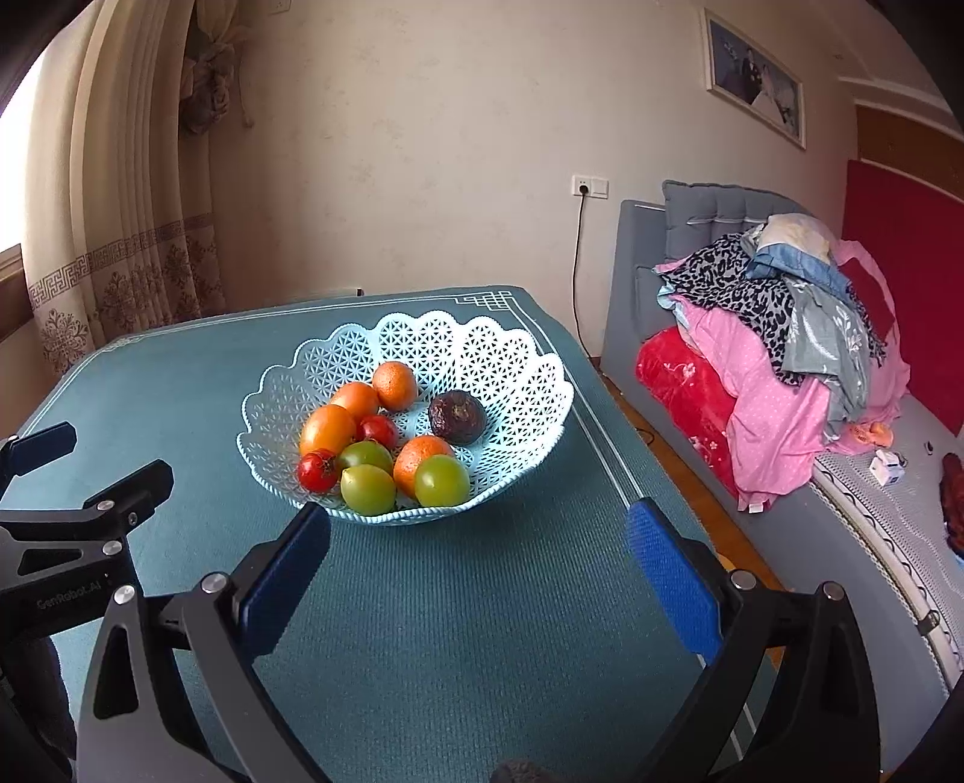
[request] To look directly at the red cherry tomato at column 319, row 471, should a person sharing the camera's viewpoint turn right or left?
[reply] left
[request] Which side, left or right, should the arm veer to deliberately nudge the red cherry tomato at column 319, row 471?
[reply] left
